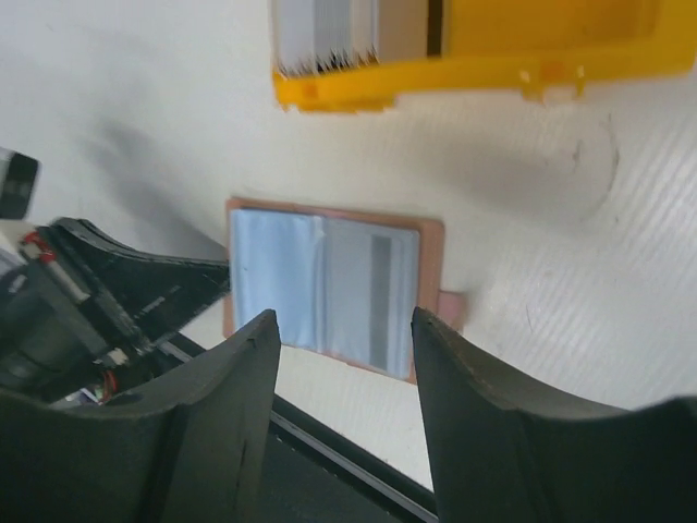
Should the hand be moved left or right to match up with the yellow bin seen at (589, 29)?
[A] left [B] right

B

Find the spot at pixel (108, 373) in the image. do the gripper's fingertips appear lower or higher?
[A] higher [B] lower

A

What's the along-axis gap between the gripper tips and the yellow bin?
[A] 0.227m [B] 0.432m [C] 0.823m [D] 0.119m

D

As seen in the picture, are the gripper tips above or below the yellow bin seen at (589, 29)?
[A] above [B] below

B

